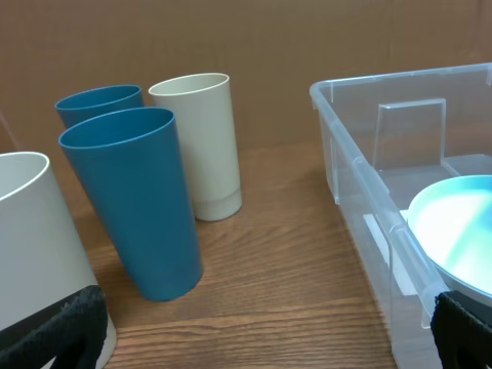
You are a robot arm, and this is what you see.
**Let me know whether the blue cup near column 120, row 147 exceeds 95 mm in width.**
No

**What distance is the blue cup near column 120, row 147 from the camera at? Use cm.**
23.1 cm

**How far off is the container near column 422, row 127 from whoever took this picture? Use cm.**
44.6 cm

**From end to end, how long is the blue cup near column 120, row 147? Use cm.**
17.9 cm

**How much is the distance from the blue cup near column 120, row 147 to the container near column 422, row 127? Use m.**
0.379 m

